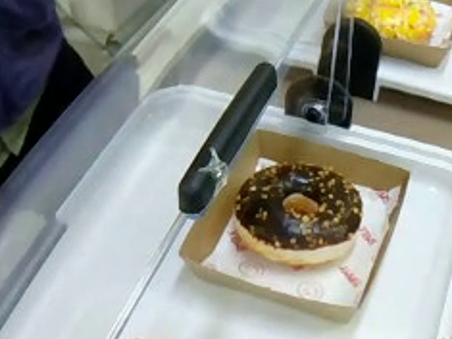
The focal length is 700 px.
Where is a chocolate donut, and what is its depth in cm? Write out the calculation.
Position in the image: (299, 214)
Edge pixels: (235, 214), (360, 214)
Apparent size = 360 - 235 = 125 px
True size ≈ 9.1 cm
Depth = focal length * true size / apparent size = 700 * 9.1 / 125 = 51.0 cm
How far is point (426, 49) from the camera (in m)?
0.663
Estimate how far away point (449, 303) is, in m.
0.476
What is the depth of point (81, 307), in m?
0.466
